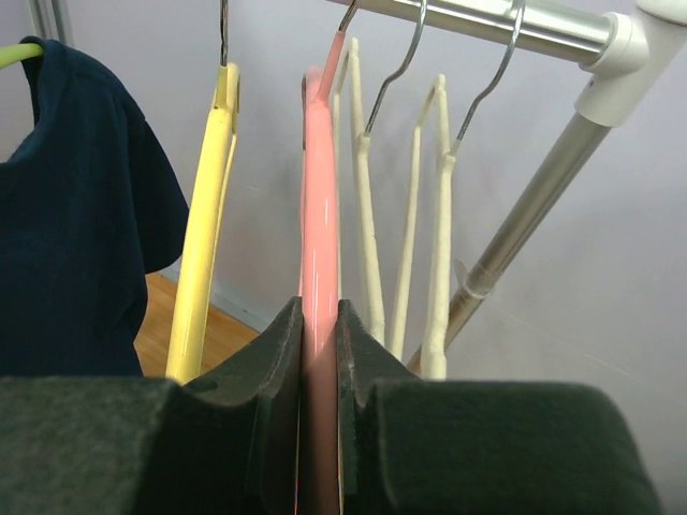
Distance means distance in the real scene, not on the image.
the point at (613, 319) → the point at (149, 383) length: 52 cm
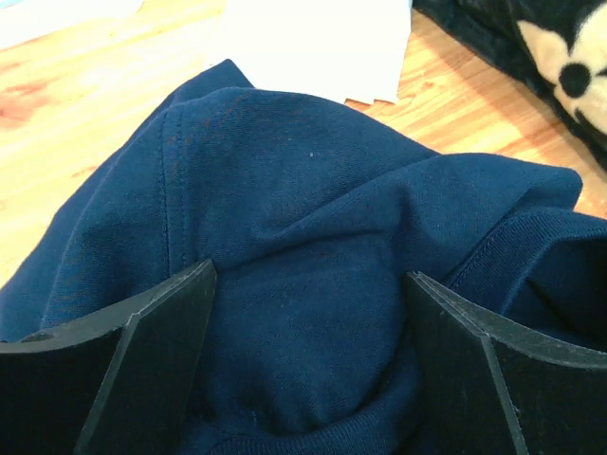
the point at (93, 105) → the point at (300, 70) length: 22 cm
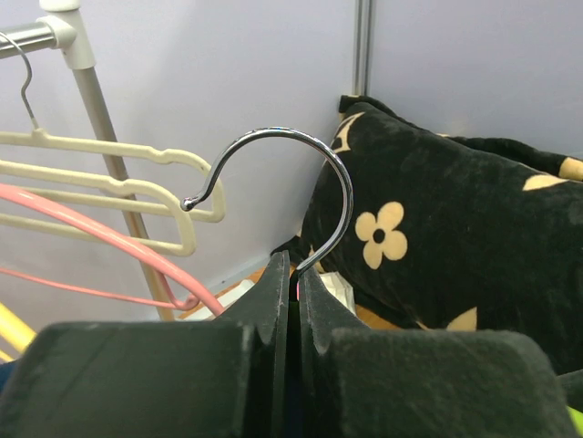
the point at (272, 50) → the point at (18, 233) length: 51 cm
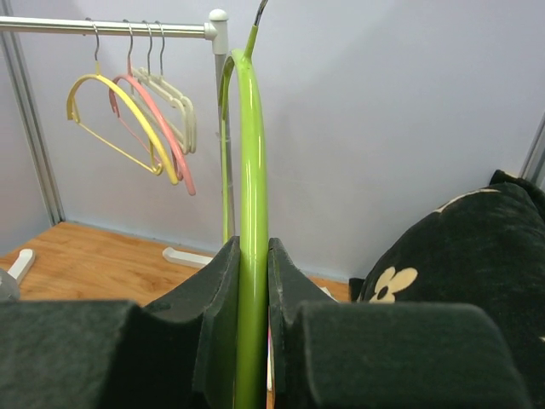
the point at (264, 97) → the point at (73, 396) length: 74 cm
